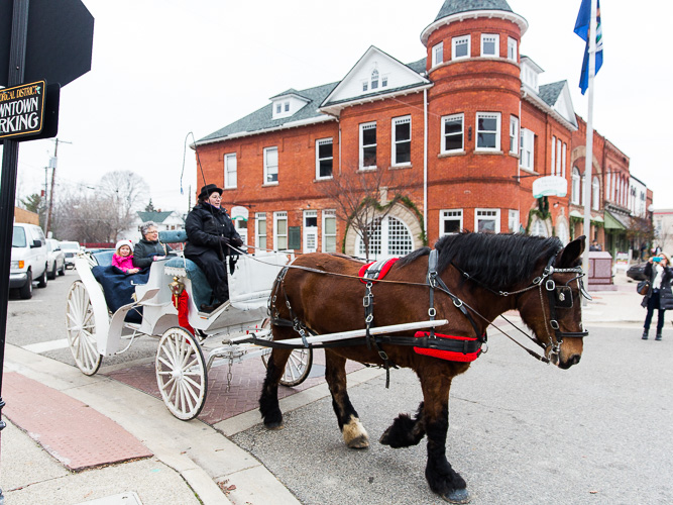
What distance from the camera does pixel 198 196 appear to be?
16.9 ft

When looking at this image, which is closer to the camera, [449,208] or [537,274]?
[537,274]

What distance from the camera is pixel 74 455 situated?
342cm

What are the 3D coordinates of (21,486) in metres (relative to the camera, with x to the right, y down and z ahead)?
(-2.05, 1.52, 2.93)

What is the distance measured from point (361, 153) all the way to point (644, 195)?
41486 mm

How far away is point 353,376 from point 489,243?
3291 mm

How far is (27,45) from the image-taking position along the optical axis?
259 cm

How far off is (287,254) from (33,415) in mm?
2893

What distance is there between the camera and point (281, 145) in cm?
2416

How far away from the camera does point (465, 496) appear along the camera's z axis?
306 centimetres

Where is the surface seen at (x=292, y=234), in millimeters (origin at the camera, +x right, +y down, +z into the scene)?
(-2341, -934, 23905)

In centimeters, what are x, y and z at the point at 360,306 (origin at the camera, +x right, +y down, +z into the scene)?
(19, 43, 360)

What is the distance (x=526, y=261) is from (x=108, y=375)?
5.16 metres

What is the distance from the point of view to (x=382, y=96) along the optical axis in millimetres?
20062

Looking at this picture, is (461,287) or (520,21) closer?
(461,287)

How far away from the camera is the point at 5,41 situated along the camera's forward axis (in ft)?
8.30

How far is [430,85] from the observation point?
1889 centimetres

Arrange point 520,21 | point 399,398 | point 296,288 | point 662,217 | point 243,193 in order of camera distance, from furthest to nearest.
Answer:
1. point 662,217
2. point 243,193
3. point 520,21
4. point 399,398
5. point 296,288

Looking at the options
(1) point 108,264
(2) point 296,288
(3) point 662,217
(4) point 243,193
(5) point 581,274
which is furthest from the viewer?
(3) point 662,217

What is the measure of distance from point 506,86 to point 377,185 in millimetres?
6343

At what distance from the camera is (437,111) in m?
18.9

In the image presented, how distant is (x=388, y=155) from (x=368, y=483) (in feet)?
59.5

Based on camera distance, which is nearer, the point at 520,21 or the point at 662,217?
the point at 520,21
